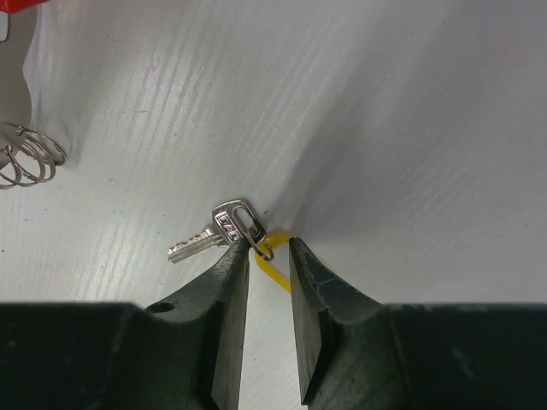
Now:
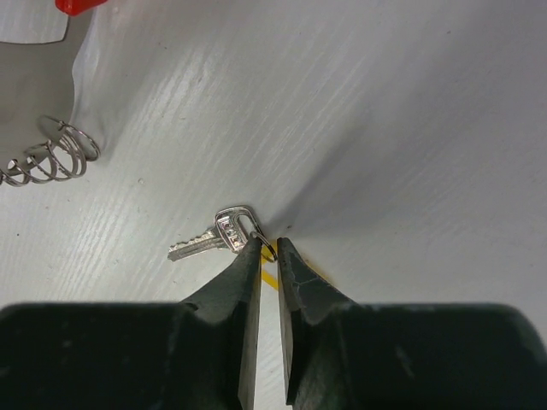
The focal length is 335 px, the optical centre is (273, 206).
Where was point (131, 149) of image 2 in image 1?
[97, 149]
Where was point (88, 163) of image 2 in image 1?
[57, 168]
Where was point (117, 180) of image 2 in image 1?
[89, 183]
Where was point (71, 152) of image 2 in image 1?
[37, 157]
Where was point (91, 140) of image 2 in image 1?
[54, 143]
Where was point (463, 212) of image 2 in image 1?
[446, 177]
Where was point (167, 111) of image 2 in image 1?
[127, 106]
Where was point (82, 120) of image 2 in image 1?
[45, 124]
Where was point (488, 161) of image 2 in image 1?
[464, 119]
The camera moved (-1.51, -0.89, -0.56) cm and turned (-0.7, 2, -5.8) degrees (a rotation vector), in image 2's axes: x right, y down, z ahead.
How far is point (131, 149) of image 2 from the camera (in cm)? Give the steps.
Same point in image 1: (97, 149)
Lens distortion: small
Without the rotation = (97, 149) rotated by (0.7, -2, 5.8) degrees = (88, 125)
Parallax in x = 88 - 131 = -43 px
Pixels from centre = 88 - 273 = -185 px
Depth = (focal length * move right - pixels from centre * move ahead) / parallax = (335 * (-1.51) - (-185) * (-0.56)) / (-43) = (-505.85 - 103.6) / (-43) = -609.45 / (-43) = 14.2 cm
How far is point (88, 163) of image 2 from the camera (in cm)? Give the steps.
Same point in image 1: (57, 168)
Lens distortion: small
Without the rotation = (57, 168) rotated by (0.7, -2, 5.8) degrees = (45, 140)
Parallax in x = 45 - 88 = -43 px
Pixels from centre = 45 - 273 = -228 px
Depth = (focal length * move right - pixels from centre * move ahead) / parallax = (335 * (-1.51) - (-228) * (-0.56)) / (-43) = (-505.85 - 127.68) / (-43) = -633.53 / (-43) = 14.7 cm
